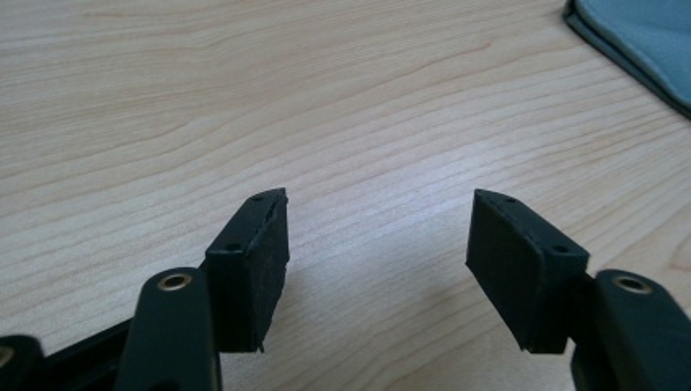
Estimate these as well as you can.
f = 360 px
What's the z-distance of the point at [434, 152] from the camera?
approximately 14.5 cm
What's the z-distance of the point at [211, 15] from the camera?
approximately 18.9 cm
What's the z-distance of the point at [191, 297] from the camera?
approximately 6.1 cm
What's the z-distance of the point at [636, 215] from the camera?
approximately 13.3 cm
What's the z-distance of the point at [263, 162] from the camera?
approximately 13.8 cm
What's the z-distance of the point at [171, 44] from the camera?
approximately 17.4 cm
